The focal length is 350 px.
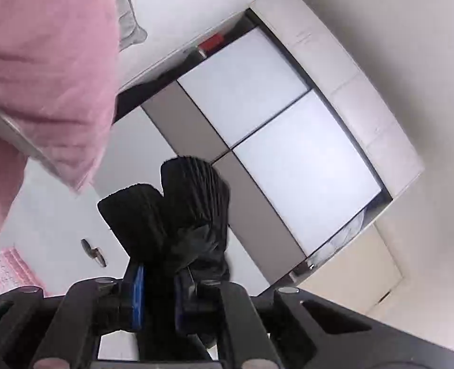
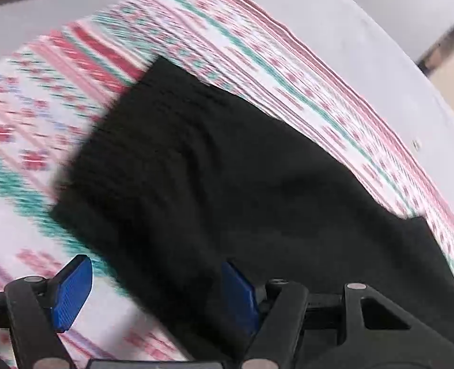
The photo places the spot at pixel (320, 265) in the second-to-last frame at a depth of 227 centimetres.
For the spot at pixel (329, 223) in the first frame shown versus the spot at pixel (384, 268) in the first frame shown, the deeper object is the spot at pixel (384, 268) in the first frame shown.
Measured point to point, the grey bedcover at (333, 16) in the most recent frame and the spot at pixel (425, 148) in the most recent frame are 37 centimetres apart.
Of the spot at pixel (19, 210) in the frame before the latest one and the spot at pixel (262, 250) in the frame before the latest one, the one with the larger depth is the spot at pixel (262, 250) in the frame before the latest one.
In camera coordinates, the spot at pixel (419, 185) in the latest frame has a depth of 48 centimetres.
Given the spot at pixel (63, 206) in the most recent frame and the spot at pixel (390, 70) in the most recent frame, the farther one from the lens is the spot at pixel (390, 70) in the most recent frame.
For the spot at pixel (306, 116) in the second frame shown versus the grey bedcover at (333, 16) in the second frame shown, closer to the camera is the spot at pixel (306, 116) in the second frame shown.
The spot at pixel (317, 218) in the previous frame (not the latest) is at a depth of 227 centimetres.
